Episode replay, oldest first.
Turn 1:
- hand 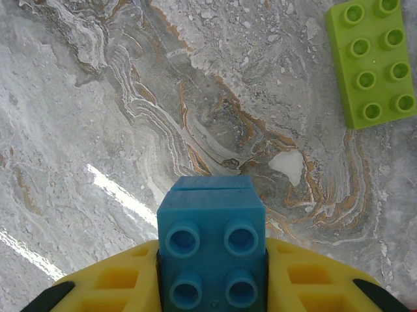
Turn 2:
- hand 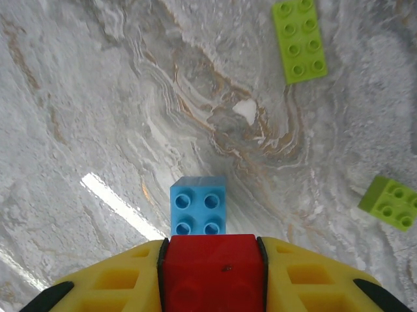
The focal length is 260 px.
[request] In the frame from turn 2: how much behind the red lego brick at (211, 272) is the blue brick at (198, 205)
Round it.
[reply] 0.07 m.
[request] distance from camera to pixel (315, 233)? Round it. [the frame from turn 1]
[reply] 0.15 m.
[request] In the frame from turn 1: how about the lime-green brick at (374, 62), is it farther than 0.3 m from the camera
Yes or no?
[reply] No.
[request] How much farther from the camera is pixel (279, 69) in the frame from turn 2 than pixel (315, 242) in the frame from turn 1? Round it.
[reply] 0.06 m.
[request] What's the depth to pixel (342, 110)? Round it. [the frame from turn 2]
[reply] 0.21 m.
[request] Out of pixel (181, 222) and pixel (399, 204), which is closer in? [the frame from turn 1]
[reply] Pixel (181, 222).
